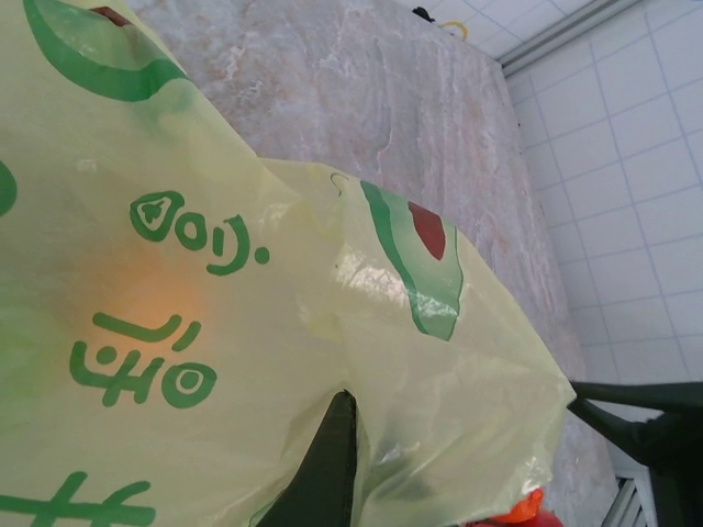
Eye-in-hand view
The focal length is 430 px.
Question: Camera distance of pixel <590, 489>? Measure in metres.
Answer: around 0.572 metres

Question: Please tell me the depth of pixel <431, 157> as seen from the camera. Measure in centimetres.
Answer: around 48.3 centimetres

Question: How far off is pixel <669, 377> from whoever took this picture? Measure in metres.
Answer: around 0.636 metres

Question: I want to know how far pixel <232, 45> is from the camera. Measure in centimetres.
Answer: around 32.0 centimetres

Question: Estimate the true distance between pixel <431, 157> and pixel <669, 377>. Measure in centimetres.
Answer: around 50.5 centimetres

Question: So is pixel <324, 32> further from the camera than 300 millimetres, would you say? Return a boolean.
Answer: true

